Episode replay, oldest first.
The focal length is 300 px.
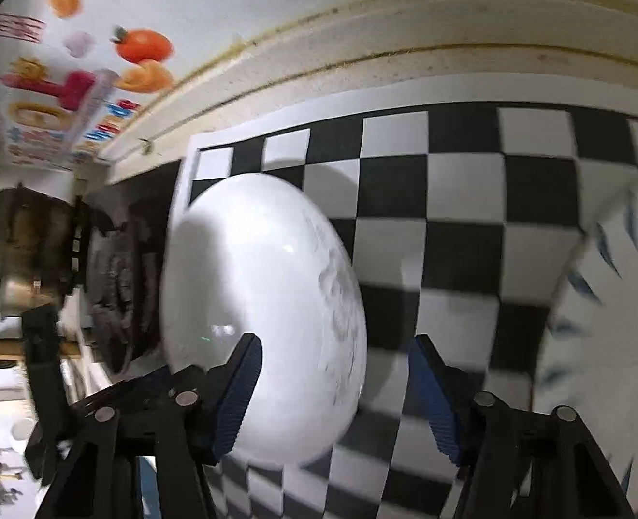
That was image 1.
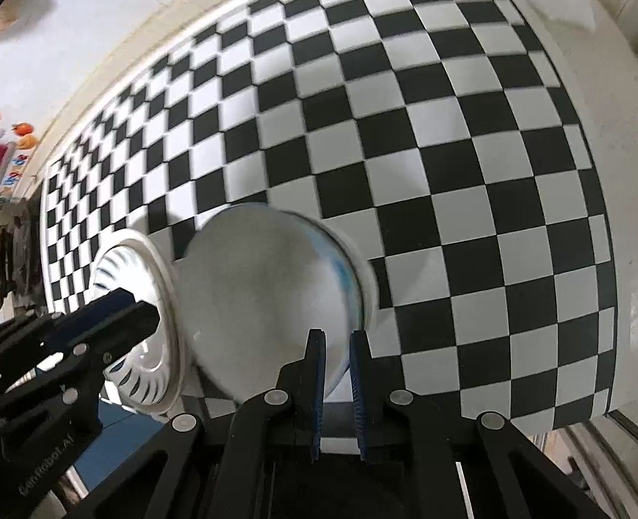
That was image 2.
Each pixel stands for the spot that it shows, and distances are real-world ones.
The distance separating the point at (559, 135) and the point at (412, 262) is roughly 7 inches.
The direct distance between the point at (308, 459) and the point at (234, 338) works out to 4 inches.
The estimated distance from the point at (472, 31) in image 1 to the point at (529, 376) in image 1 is 8 inches.
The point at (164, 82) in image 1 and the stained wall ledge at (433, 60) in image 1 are 11 inches apart.
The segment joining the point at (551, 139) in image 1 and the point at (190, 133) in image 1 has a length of 14 inches.
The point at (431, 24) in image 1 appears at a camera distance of 5 inches.
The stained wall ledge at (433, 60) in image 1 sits 6 inches from the camera.
